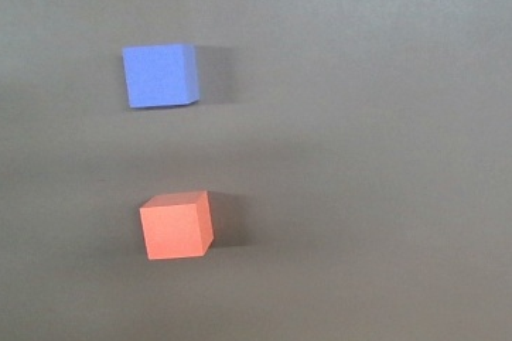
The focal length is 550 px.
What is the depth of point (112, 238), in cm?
66.0
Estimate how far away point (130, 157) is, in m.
0.633
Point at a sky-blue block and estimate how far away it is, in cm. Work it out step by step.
Location: (160, 71)
Edge pixels: (159, 46), (163, 105)
Apparent span = sqrt((163 - 159)^2 + (105 - 46)^2) = 59 px
Physical span ≈ 5.8 cm
Distance = focal length * physical span / apparent span = 550 * 5.8 / 59 = 54.1 cm
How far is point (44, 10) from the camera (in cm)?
58.9
